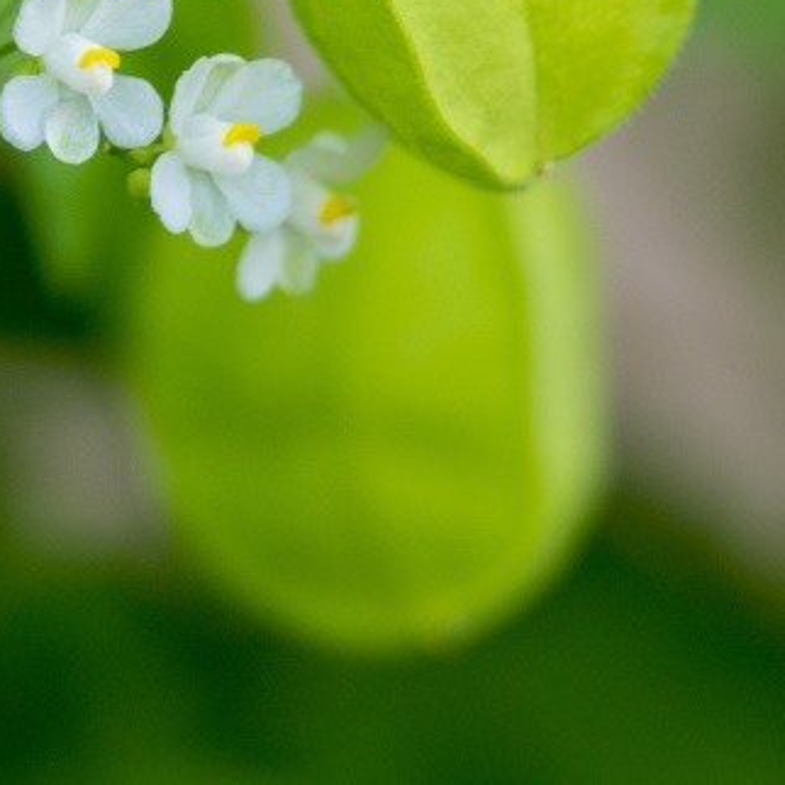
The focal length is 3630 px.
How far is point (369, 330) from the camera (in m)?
0.288
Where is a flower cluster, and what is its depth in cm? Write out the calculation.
Position in the image: (188, 137)
Endpoints: (18, 15), (349, 245)
Size in the image = √((349 − 18)² + (245 − 15)²) = 403 px
True size ≈ 2.2 cm
Distance from the camera = focal length × true size / size in the image = 3630 × 2.2 / 403 = 19.8 cm
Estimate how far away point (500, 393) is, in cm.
28.9
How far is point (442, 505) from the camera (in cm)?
29.3
